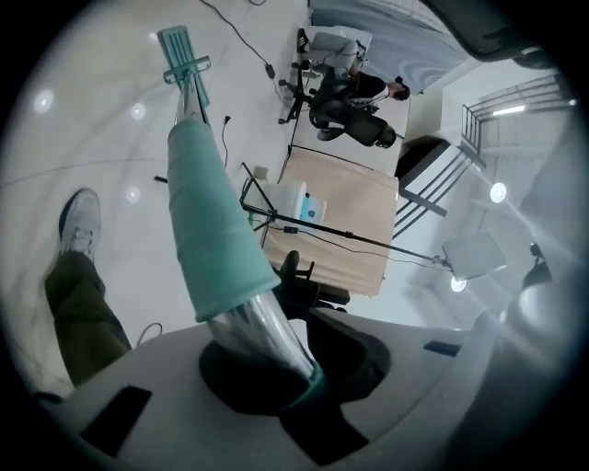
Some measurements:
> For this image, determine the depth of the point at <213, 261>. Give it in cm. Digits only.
6.4
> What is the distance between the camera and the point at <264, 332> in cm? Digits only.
5.7
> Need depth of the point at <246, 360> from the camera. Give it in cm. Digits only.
5.7
